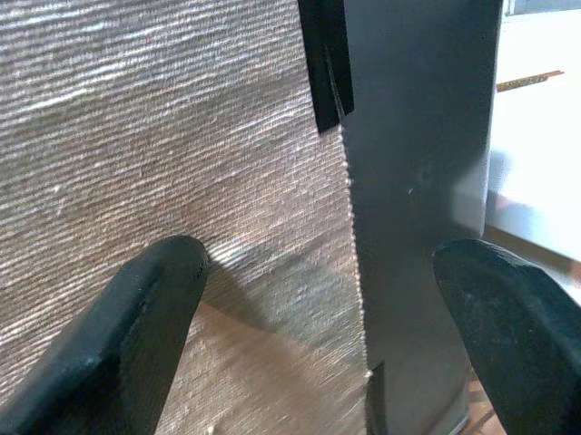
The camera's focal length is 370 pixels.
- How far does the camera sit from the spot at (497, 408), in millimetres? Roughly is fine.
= 75
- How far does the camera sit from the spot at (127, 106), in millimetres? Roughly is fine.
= 78
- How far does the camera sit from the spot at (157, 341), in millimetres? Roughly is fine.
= 70
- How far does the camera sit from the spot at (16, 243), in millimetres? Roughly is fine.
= 77
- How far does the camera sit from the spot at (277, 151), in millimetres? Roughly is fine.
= 101
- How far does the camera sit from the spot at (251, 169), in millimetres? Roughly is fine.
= 99
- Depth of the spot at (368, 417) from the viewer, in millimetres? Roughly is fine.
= 181
